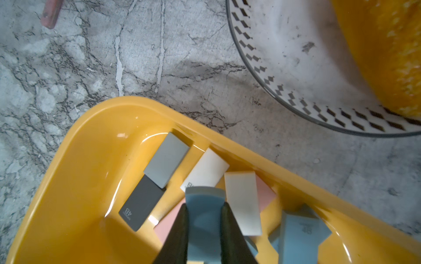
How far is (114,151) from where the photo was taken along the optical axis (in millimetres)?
136

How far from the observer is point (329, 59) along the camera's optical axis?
135 millimetres

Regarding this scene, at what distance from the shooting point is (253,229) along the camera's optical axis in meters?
0.12

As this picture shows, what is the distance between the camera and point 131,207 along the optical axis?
0.463 feet

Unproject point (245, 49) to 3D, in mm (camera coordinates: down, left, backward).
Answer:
(-58, -32, -118)

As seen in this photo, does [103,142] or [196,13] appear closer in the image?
[103,142]

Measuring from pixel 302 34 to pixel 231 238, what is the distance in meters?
0.17

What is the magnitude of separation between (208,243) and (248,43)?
141 millimetres

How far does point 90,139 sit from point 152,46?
0.12 meters

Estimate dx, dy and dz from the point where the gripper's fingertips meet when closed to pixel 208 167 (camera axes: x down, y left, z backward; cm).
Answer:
(-1.8, -0.3, -3.8)

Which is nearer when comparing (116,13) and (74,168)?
(74,168)

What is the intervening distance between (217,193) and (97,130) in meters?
0.09

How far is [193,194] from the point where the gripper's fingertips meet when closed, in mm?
22

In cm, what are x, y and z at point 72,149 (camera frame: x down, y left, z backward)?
(1.3, 8.9, -9.8)

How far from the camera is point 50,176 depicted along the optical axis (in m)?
0.10

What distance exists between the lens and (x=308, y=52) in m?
0.14

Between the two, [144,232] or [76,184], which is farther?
[144,232]

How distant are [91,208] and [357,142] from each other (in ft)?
0.83

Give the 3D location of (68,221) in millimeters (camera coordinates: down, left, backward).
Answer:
(71, 111, -119)

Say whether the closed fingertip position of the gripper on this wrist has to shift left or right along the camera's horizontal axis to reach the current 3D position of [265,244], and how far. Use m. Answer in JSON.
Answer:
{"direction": "right", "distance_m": 0.052}

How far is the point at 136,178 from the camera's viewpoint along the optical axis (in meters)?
0.15

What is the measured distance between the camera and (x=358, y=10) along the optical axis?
3.72 inches

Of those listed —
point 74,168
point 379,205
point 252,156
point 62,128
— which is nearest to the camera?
point 252,156

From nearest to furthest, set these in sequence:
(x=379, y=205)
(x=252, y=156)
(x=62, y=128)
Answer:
(x=252, y=156) → (x=379, y=205) → (x=62, y=128)

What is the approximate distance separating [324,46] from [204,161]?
0.15 meters

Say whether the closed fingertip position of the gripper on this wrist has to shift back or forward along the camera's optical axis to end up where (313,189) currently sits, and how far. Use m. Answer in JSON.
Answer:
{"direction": "back", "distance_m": 0.020}

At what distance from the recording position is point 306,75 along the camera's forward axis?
137 millimetres
